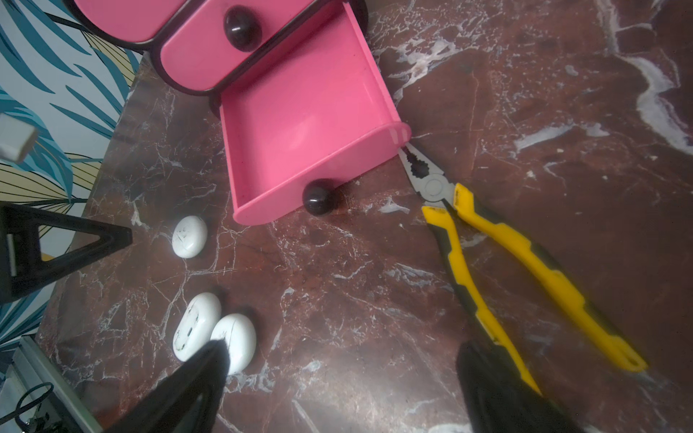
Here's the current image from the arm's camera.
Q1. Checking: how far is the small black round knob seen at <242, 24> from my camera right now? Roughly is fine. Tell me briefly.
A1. Roughly 8 in.

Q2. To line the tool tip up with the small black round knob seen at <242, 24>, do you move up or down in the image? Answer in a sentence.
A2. Nudge it up.

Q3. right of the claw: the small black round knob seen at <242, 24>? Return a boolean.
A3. false

